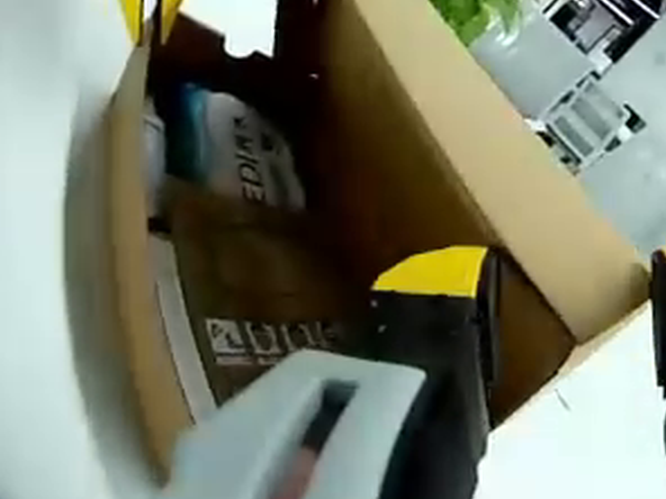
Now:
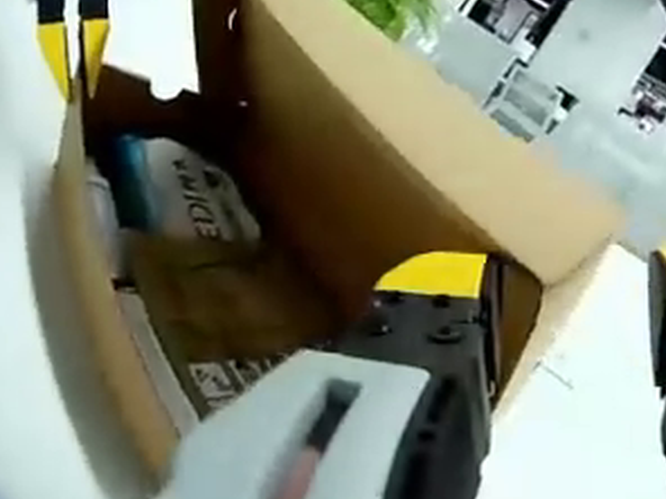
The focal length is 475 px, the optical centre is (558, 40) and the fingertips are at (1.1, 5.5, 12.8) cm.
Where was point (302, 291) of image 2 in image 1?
[332, 265]
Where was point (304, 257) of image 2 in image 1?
[343, 233]
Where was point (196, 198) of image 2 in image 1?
[248, 159]
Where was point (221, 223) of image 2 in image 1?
[268, 188]
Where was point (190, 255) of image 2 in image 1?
[231, 212]
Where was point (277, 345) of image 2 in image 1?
[296, 312]
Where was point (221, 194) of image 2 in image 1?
[273, 159]
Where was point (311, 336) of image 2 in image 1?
[329, 310]
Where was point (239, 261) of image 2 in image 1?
[278, 228]
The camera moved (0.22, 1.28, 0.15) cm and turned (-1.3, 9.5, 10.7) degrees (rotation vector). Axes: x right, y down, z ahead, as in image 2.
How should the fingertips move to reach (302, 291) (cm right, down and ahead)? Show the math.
Same point in image 1: (332, 265)
Lens distortion: too large to triangulate
Depth ≈ 22.2 cm
Right of the camera ≈ -15.1 cm
Down from the camera ≈ 14.9 cm
Offset = (right, down, depth) - fingertips = (-15.1, 14.9, 22.2) - (1.1, 5.5, 12.8) = (-16.2, 9.4, 9.4) cm
Would closing now pinch that exact spot? no
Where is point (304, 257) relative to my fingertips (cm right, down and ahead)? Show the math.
Same point in image 1: (343, 233)
Lens distortion: too large to triangulate
Depth ≈ 24.8 cm
Right of the camera ≈ -16.2 cm
Down from the camera ≈ 13.9 cm
Offset = (right, down, depth) - fingertips = (-16.2, 13.9, 24.8) - (1.1, 5.5, 12.8) = (-17.3, 8.4, 12.0) cm
Would closing now pinch that exact spot? no
